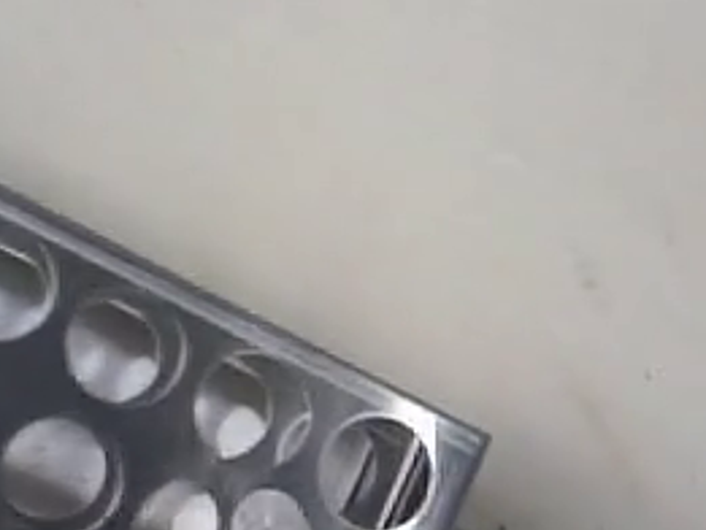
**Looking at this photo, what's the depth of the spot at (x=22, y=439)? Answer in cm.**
~23.5 centimeters

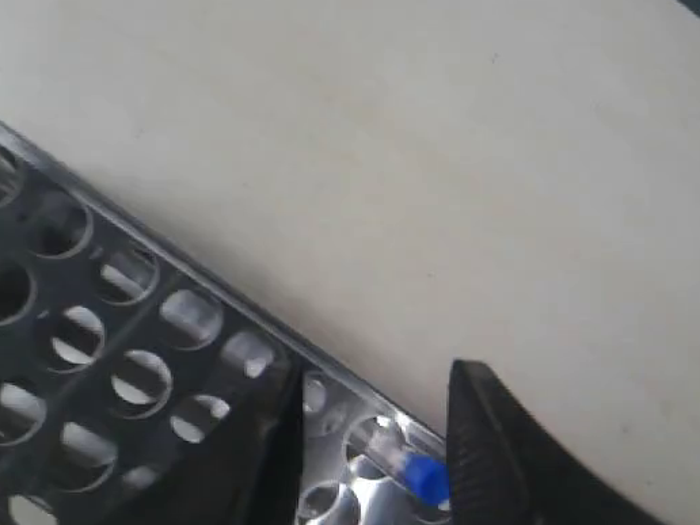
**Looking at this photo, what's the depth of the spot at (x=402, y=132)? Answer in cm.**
~32.8 centimeters

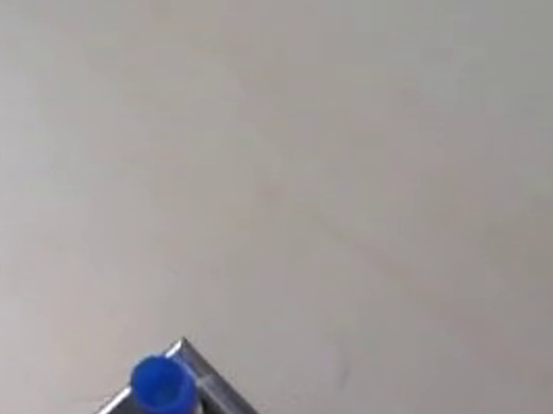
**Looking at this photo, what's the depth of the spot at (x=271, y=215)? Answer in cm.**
~32.8 centimeters

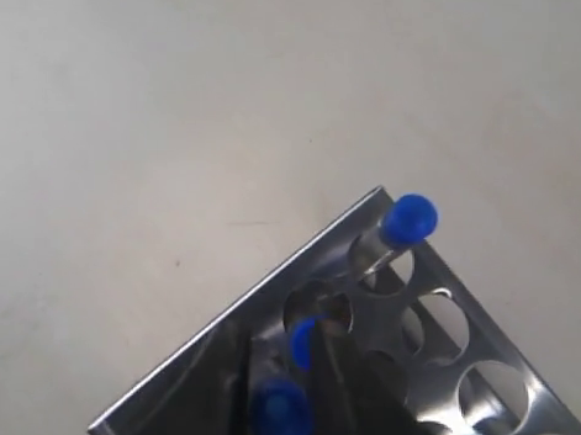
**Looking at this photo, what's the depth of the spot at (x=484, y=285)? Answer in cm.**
~27.7 centimeters

